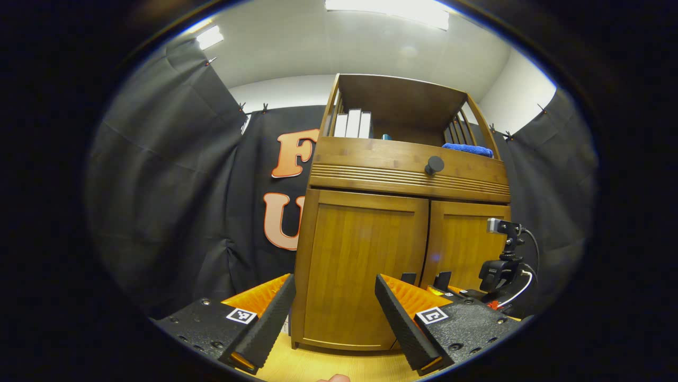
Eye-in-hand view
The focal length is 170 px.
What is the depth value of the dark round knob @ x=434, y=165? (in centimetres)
32.1 centimetres
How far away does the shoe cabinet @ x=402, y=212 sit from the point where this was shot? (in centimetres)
34.4 centimetres
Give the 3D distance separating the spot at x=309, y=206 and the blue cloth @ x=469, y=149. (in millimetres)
489 millimetres
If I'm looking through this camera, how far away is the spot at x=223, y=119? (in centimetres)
76.1 centimetres
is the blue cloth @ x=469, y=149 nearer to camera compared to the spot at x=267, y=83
yes
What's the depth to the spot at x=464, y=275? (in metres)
0.294 metres
